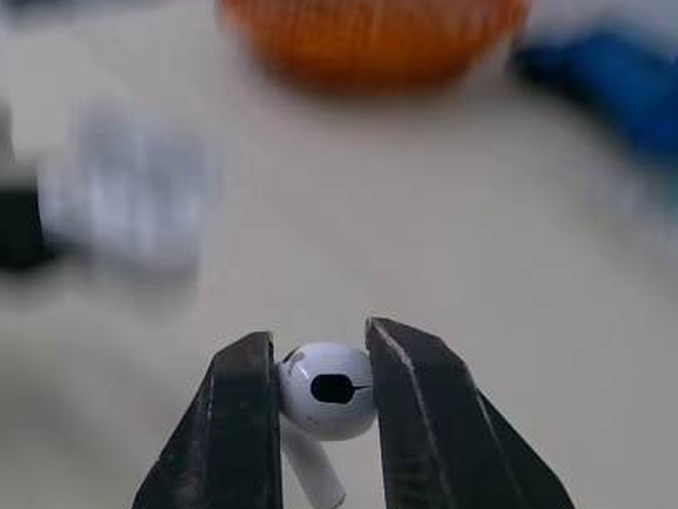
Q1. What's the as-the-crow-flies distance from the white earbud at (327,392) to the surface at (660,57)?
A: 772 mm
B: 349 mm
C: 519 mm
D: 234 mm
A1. C

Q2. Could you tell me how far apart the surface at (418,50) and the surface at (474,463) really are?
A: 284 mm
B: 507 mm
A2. B

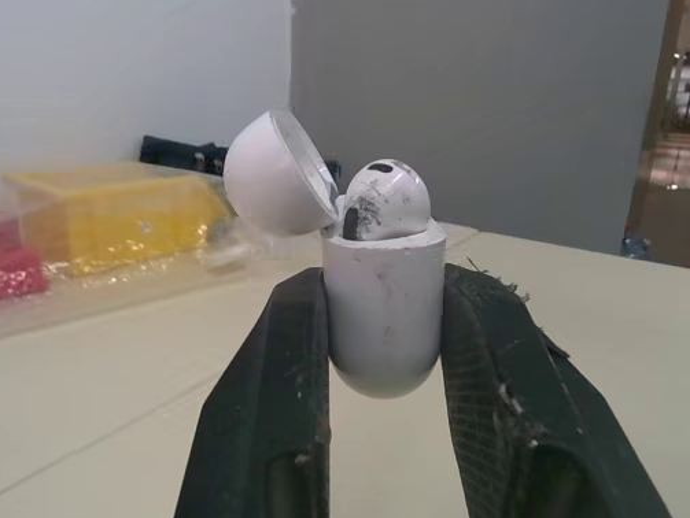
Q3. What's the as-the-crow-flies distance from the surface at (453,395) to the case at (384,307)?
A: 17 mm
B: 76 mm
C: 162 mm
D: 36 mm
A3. A

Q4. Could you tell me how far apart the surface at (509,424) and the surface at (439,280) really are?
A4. 28 mm.

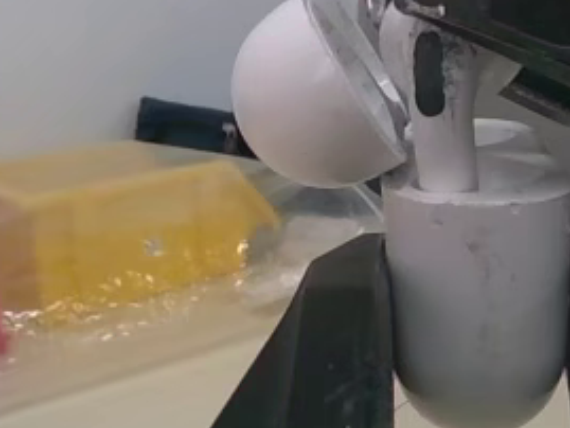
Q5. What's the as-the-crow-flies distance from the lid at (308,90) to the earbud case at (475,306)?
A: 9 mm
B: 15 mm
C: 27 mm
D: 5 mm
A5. C

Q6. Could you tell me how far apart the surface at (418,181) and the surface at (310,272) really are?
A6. 16 mm.

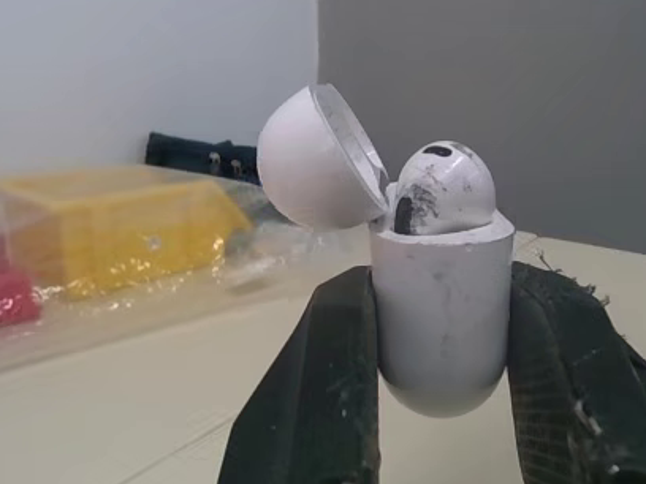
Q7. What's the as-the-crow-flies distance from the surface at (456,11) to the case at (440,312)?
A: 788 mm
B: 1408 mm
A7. A

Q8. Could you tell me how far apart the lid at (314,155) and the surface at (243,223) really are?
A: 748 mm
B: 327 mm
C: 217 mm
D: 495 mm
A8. D

